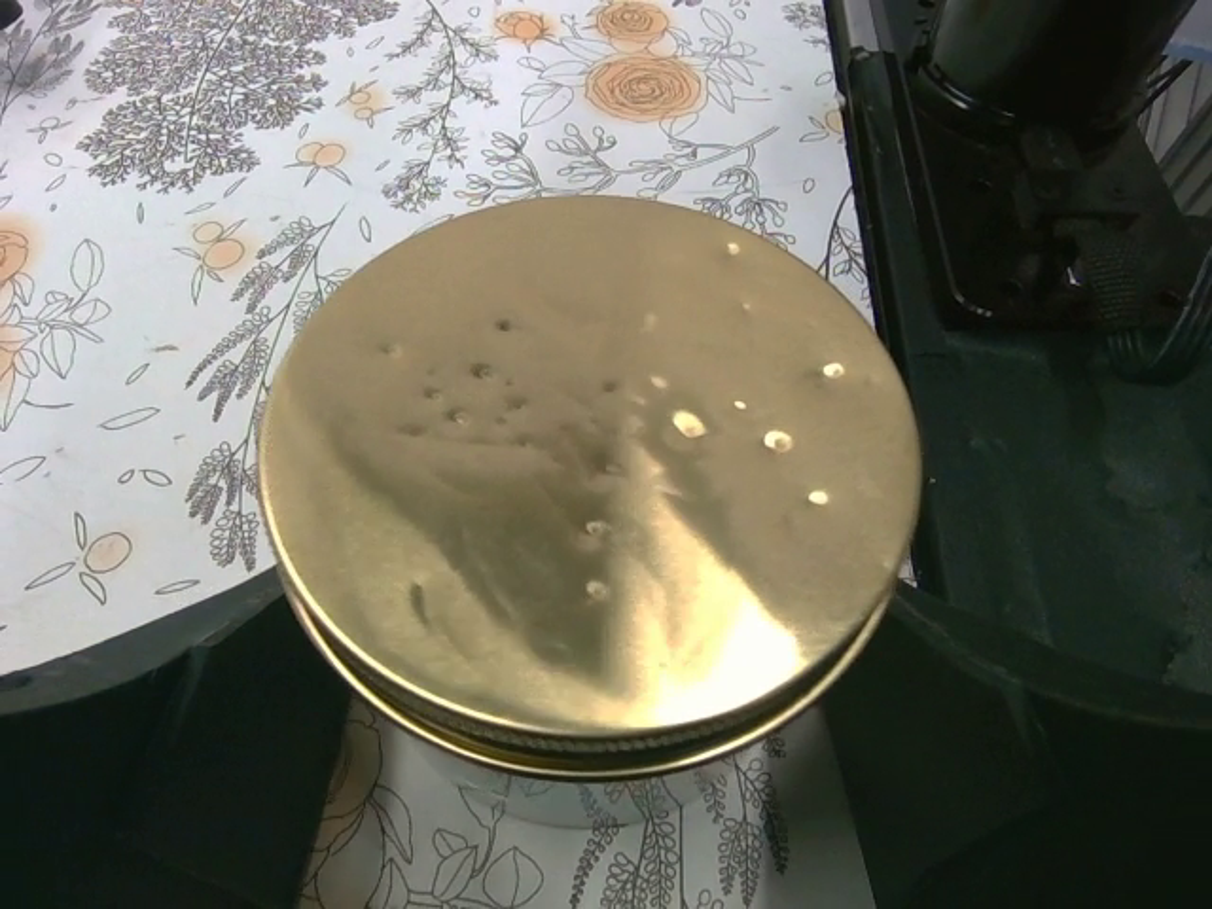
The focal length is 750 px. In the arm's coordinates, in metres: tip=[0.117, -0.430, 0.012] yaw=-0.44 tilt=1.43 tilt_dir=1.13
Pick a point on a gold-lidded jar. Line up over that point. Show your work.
Gold-lidded jar: at (588, 474)
Going straight down, the gripper lands at: (584, 551)
Error right in the image ~ -0.001 m
Error up in the image ~ -0.019 m, ignoring height (the point only appears above the landing spot because of the viewpoint)
Image right, in the arm's axes = (cos(yaw), sin(yaw)) = (cos(-0.44), sin(-0.44)) = (0.905, -0.426)
Image up, in the arm's axes = (-sin(yaw), cos(yaw)) = (0.426, 0.905)
Move = error right * image right + error up * image up = -0.001 * (0.905, -0.426) + (-0.019) * (0.426, 0.905) = (-0.009, -0.017) m
Goal = tip + move = (0.117, -0.430) + (-0.009, -0.017) = (0.108, -0.447) m
Distance to move = sqrt((-0.009)**2 + (-0.017)**2) = 0.019 m
Lined up already (within 0.02 m)? 0.019 < 0.02, so yes
